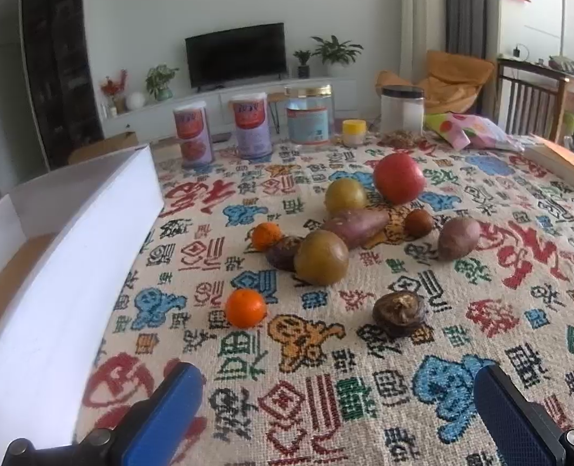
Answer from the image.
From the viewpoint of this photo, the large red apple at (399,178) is 381 mm away.
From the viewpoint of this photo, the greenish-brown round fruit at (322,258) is 276 mm away.
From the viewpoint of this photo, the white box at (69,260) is 241 mm away.
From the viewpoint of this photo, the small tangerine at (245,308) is 258 mm away.
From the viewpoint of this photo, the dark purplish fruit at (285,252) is 318 mm away.
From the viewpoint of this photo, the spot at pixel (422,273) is 296 mm away.
